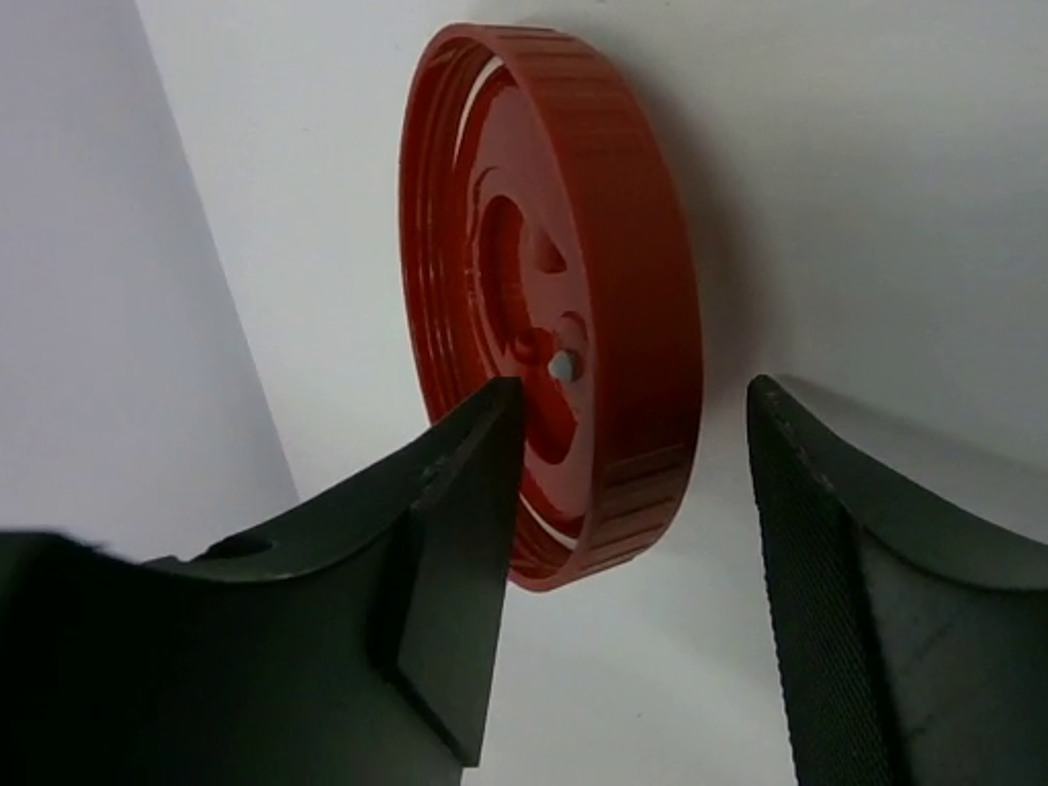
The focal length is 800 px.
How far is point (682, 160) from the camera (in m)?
0.156
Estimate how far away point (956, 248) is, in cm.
12.0
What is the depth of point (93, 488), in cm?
42.1
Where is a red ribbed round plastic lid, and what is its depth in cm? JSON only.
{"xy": [557, 297], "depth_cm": 16.3}
